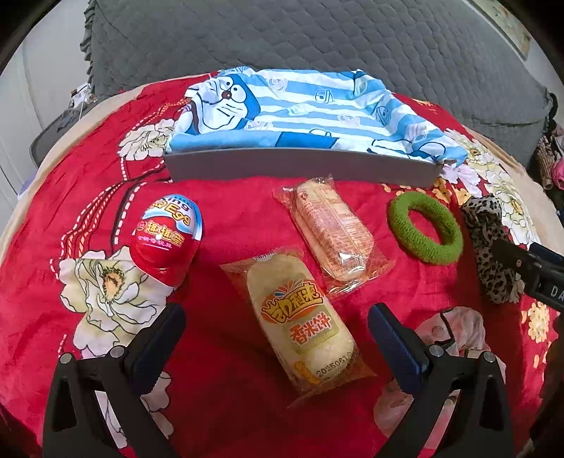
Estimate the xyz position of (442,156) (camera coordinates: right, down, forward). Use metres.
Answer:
(0.179, -0.093, 0.176)

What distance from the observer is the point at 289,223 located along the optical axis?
0.171 metres

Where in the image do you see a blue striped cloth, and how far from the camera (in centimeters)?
[303,109], 28.8 centimeters

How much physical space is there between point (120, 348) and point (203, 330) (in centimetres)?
6.5

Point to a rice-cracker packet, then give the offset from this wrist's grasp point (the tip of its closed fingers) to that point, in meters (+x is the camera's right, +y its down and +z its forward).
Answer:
(299,324), offset (0.011, 0.008, -0.024)

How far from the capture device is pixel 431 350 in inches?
2.42

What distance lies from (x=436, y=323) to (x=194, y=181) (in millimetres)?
227

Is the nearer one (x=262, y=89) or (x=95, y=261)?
(x=95, y=261)

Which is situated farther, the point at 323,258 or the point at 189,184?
the point at 189,184

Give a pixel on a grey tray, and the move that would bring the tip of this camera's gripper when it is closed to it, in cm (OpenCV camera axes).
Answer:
[303, 166], offset (2.3, -10.4, 6.0)

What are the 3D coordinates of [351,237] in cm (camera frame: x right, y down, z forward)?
(4.8, -0.3, 14.1)

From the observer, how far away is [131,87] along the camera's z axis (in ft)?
1.384

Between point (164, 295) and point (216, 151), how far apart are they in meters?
0.124

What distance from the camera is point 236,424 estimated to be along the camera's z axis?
0.089 metres

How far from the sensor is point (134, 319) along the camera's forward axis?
0.125m

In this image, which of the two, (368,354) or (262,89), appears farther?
(262,89)

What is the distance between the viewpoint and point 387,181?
0.209 m

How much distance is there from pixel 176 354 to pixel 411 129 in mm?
350

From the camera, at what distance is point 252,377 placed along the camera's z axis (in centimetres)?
10.7

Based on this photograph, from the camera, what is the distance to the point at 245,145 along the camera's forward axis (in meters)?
0.172
